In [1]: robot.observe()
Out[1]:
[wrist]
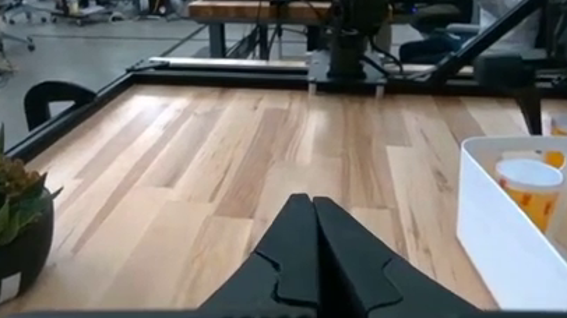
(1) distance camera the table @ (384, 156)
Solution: 0.537 m
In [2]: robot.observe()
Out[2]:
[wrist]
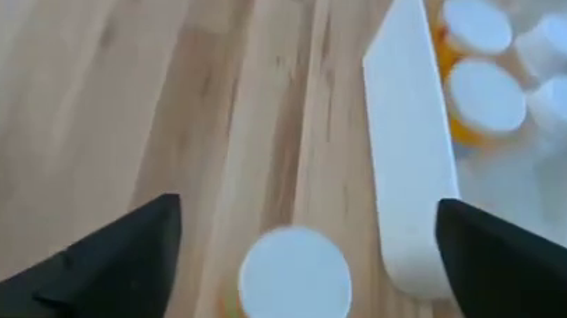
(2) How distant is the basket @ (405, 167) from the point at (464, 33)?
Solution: 0.087 m
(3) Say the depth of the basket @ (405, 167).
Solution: 0.250 m
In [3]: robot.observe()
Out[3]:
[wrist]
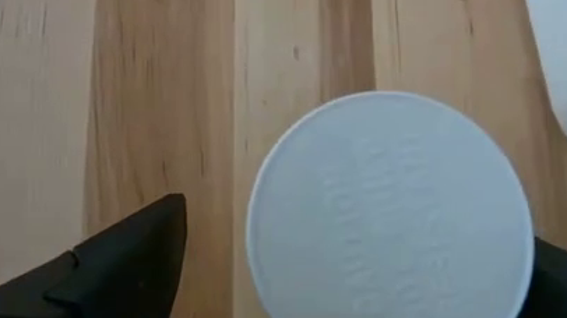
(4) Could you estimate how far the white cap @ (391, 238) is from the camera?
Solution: 0.075 m
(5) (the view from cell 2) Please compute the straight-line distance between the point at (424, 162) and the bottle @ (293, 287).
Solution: 0.097 m
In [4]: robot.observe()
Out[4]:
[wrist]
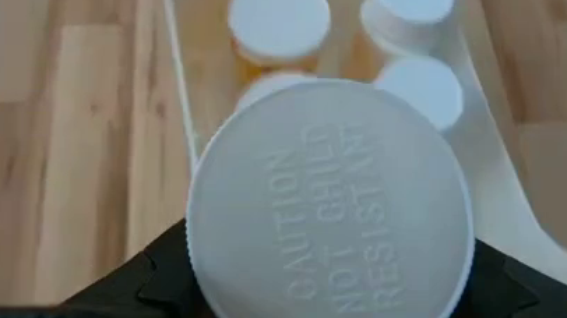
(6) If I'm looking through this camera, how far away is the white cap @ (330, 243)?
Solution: 0.076 m
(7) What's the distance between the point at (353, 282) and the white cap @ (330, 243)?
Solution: 0.007 m
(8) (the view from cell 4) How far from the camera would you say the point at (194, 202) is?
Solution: 0.076 m
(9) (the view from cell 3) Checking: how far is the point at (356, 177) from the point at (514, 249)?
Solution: 0.028 m
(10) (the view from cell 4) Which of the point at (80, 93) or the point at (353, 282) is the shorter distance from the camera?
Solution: the point at (353, 282)
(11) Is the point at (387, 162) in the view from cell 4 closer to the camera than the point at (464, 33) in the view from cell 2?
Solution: yes
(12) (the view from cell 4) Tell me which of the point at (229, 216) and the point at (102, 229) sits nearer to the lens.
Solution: the point at (229, 216)
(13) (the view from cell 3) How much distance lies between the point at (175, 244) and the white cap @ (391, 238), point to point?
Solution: 0.047 m
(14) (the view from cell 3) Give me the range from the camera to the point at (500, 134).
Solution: 0.148 m
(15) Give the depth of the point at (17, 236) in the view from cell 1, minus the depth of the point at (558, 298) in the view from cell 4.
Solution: 0.228 m
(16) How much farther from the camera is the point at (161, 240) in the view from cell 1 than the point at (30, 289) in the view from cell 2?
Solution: 0.328 m
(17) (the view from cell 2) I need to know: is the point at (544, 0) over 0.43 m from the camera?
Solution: no
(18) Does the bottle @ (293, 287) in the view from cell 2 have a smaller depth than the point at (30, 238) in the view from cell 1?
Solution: yes
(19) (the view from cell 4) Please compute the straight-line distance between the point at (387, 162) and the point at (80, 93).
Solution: 0.231 m
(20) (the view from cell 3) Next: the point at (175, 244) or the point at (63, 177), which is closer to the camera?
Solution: the point at (175, 244)
